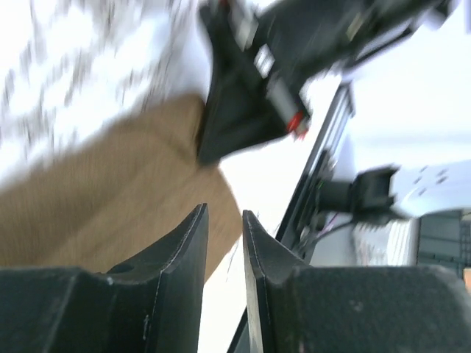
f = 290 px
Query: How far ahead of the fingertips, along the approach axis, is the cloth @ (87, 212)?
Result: 0.017 m
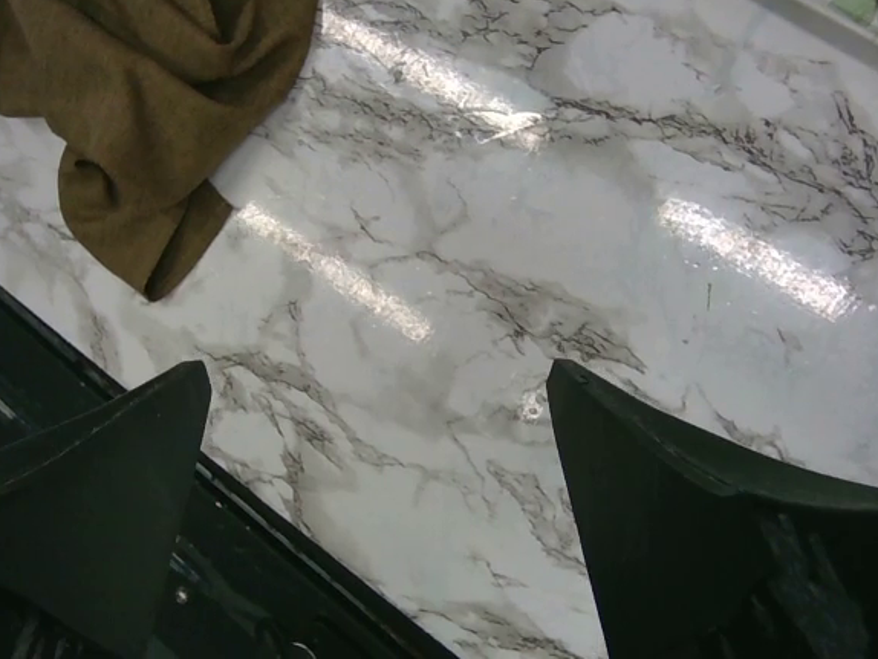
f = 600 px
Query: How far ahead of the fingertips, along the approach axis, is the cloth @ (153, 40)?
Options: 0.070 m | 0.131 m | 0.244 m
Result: 0.244 m
